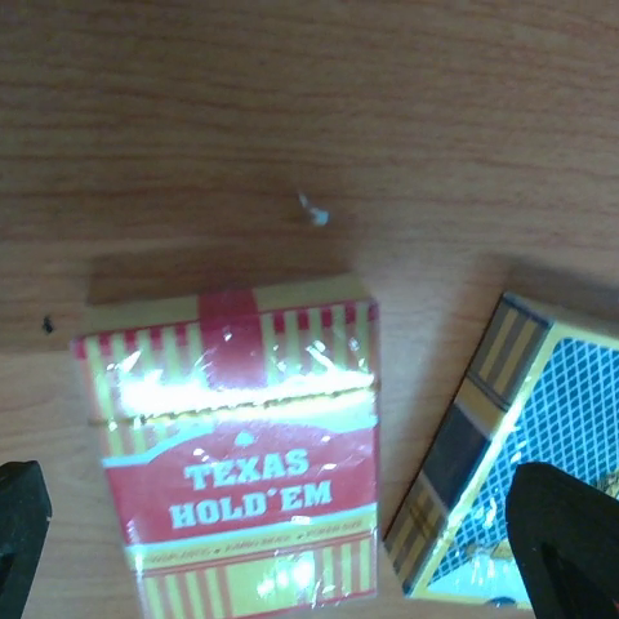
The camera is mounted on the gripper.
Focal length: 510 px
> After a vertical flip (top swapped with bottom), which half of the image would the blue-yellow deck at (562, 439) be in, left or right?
Right.
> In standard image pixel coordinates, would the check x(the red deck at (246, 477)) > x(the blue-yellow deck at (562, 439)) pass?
No.
